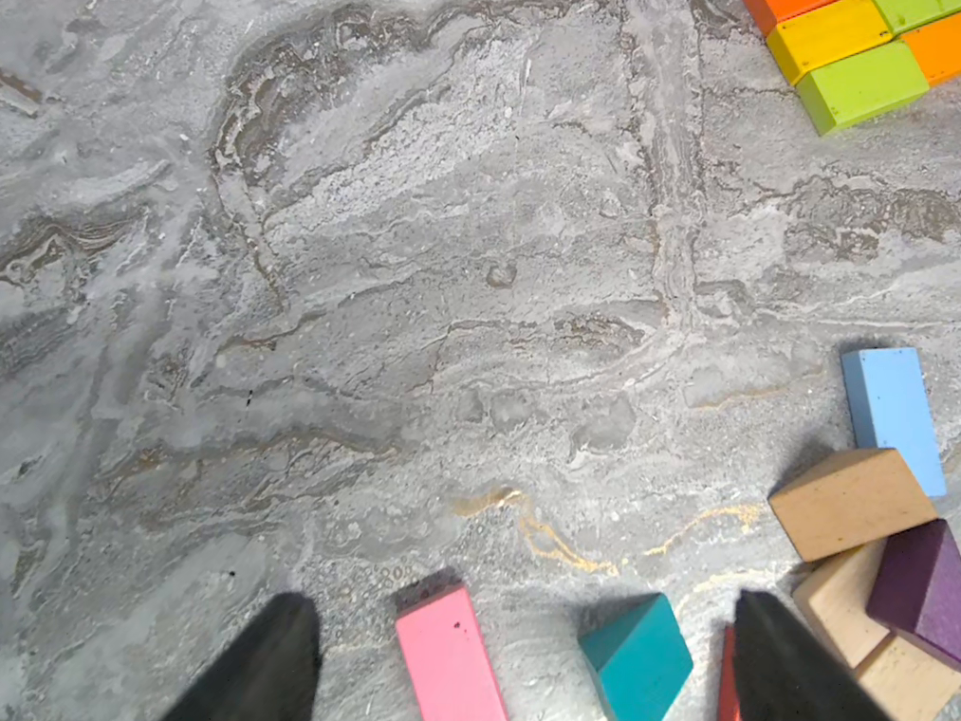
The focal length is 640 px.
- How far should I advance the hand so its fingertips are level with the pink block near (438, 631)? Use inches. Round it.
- 4 in.
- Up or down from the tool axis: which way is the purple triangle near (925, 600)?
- Down.
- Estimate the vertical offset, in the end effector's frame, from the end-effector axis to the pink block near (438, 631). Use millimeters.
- Down 134 mm.
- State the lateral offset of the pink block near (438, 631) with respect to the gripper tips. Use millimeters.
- Left 34 mm.
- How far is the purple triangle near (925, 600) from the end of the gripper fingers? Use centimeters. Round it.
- 21 cm.
